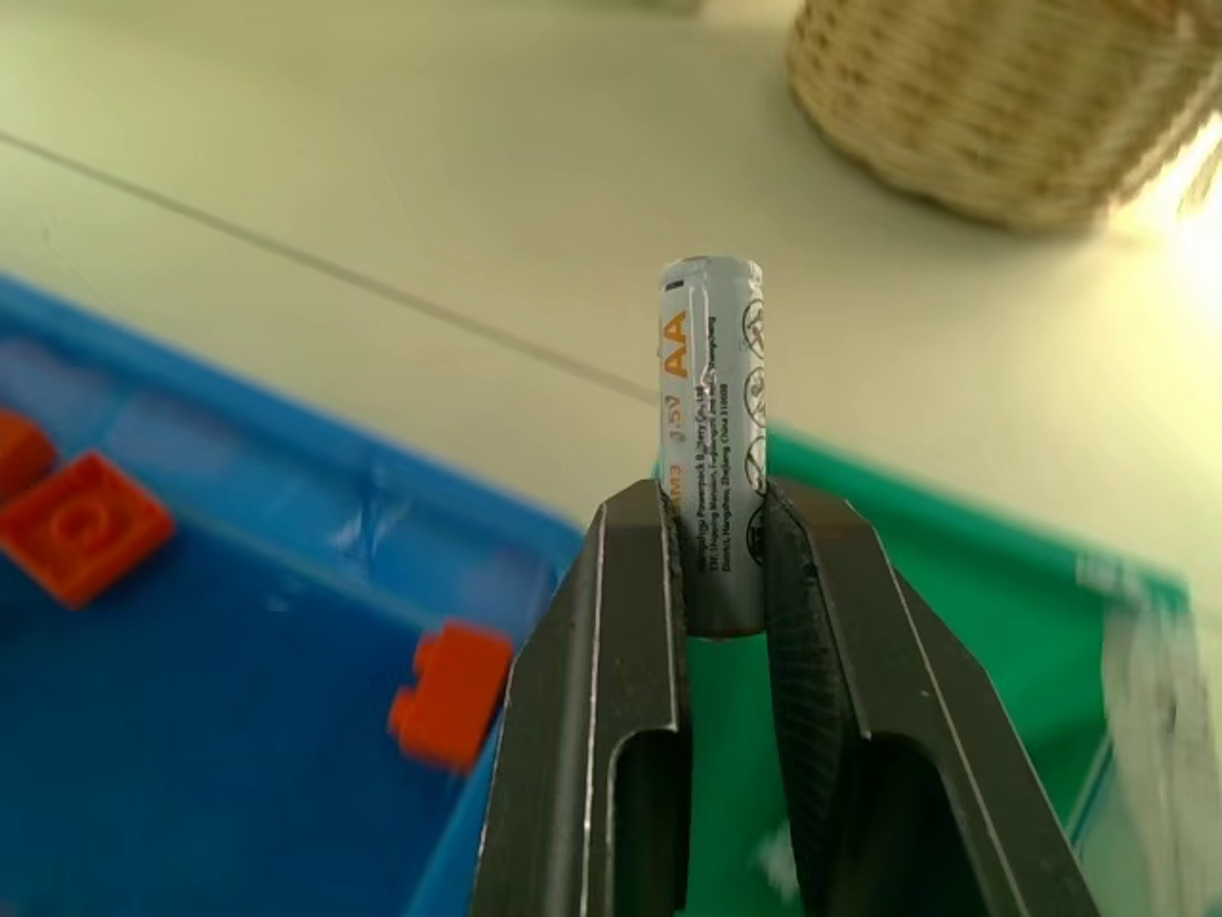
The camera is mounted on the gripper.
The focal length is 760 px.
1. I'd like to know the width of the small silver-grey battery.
13 millimeters.
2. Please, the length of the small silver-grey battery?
46 millimeters.
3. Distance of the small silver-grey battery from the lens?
90 millimeters.
